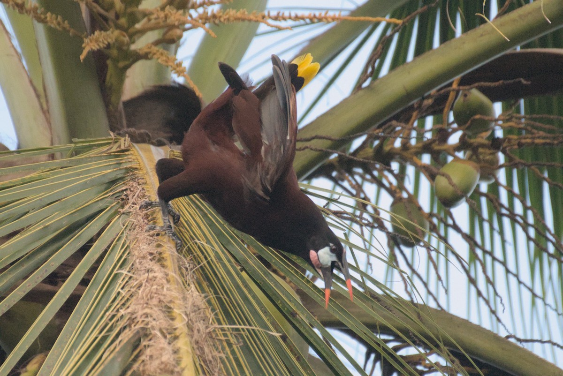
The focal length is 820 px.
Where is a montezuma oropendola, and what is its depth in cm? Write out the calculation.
Position in the image: (255, 169)
Edge pixels: (220, 64), (326, 305)
Size in pixels = √((326 - 220)² + (305 - 64)²) = 263 px
Actual size ≈ 37.3 cm
Distance from the camera = focal length × actual size / size in pixels = 820 × 37.3 / 263 = 116.3 cm
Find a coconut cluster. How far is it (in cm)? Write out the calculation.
Position in the image: (452, 171)
Edge pixels: (404, 245), (492, 102)
Size in pixels = √((492 - 404)² + (245 - 102)²) = 168 px
Actual size ≈ 28.0 cm
Distance from the camera = focal length × actual size / size in pixels = 820 × 28.0 / 168 = 136.7 cm
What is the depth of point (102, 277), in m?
0.937
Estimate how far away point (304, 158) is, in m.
1.378
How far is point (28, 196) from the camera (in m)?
1.013
